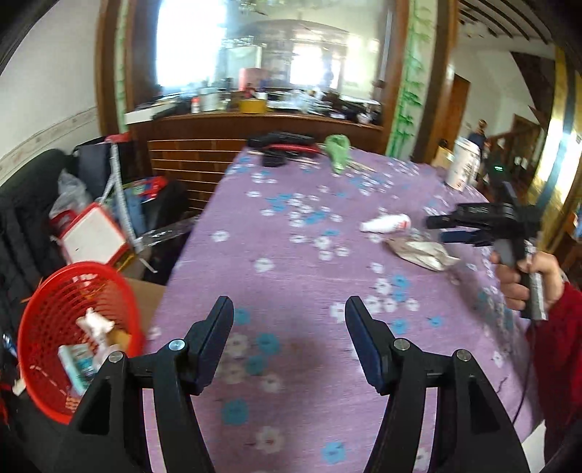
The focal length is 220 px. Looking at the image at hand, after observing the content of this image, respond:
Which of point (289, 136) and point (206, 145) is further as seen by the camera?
point (206, 145)

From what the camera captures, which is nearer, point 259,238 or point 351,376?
point 351,376

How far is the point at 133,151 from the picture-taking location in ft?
2.888

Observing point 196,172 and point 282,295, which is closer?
point 282,295

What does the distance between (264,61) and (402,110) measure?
27.22 inches

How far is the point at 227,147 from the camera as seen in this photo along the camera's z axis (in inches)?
33.39

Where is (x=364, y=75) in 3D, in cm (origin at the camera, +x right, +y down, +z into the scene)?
(34.4, -76.6, 77.9)

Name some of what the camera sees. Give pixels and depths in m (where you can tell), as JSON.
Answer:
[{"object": "bottle", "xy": [387, 223], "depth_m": 0.352}, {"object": "paper", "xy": [422, 251], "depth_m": 0.286}, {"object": "white cup", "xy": [464, 166], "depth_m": 0.532}, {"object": "black sofa", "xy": [22, 204]}, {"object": "purple flowered tablecloth", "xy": [291, 255], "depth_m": 0.308}, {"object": "red sleeve", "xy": [559, 345]}]

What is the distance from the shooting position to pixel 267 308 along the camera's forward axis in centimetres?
24.0

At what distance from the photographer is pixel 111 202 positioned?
2.237 ft

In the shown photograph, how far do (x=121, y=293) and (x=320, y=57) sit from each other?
1084 millimetres

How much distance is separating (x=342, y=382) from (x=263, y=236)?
0.228 metres

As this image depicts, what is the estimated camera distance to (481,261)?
0.331 metres

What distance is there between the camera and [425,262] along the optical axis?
0.299 m

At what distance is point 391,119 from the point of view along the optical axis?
77.6 cm

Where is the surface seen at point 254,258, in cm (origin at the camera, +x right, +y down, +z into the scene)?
(-4.7, 2.1, 29.6)

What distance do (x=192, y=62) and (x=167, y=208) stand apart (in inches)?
30.09

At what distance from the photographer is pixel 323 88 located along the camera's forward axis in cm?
83.9
